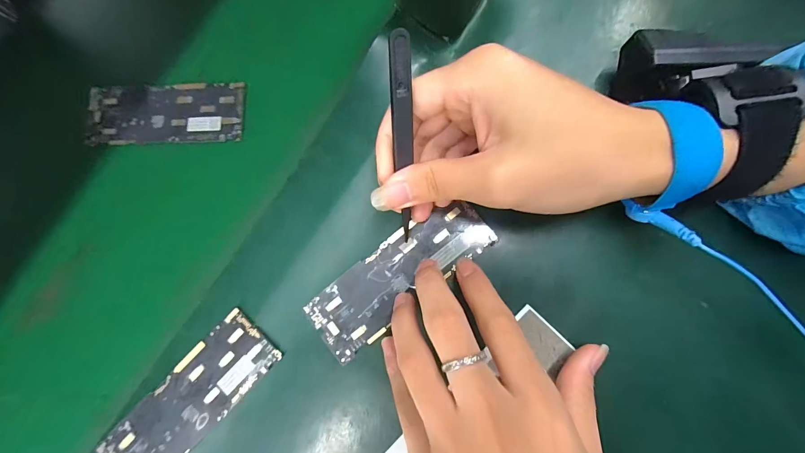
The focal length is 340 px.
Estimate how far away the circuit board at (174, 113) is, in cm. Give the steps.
Edges: (89, 115), (244, 110)
Real size across the view ≈ 11.3 cm
Size in the image = sqrt((244 - 89)^2 + (115 - 110)^2) = 155 px
Depth = focal length * real size / size in the image = 340 * 11.3 / 155 = 24.8 cm
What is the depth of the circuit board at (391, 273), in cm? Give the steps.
Edges: (322, 337), (476, 211)
Real size across the view ≈ 12.6 cm
Size in the image = sqrt((476 - 322)^2 + (337 - 211)^2) = 199 px
Depth = focal length * real size / size in the image = 340 * 12.6 / 199 = 21.5 cm
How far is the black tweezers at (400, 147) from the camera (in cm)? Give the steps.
Edges: (398, 28), (407, 241)
Real size across the view ≈ 11.4 cm
Size in the image = sqrt((407 - 398)^2 + (241 - 28)^2) = 213 px
Depth = focal length * real size / size in the image = 340 * 11.4 / 213 = 18.2 cm
